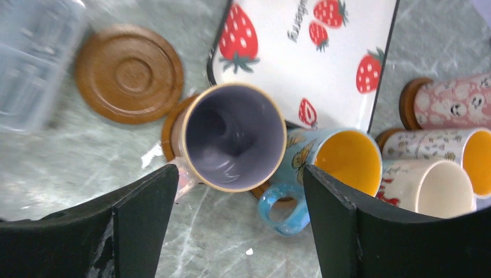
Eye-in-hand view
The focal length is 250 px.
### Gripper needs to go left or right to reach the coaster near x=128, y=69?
Left.

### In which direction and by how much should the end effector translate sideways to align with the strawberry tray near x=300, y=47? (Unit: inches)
Right: 3.1 in.

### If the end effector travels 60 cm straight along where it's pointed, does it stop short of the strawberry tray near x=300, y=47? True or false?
False.

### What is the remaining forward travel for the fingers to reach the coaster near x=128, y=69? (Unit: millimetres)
Around 152 mm.

